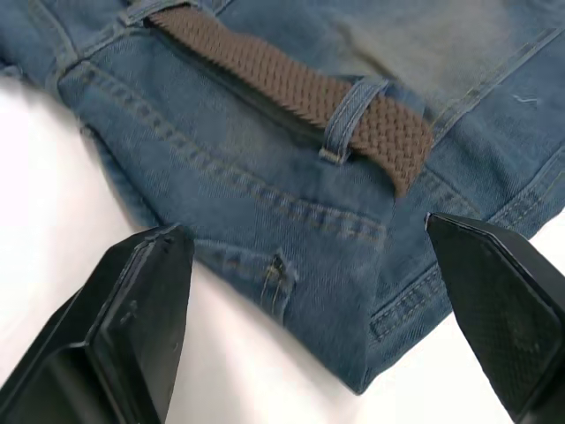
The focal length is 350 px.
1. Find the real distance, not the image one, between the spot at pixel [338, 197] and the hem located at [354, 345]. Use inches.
About 2.3 inches.
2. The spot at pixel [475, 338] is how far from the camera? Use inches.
About 3.1 inches.
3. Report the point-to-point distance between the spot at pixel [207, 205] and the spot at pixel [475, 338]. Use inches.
About 4.2 inches.
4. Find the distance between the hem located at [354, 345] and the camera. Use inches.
About 4.8 inches.
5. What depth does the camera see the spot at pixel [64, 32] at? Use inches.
About 6.7 inches.
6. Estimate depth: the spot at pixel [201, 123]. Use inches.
About 6.3 inches.
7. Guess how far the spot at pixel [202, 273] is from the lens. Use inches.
About 5.9 inches.
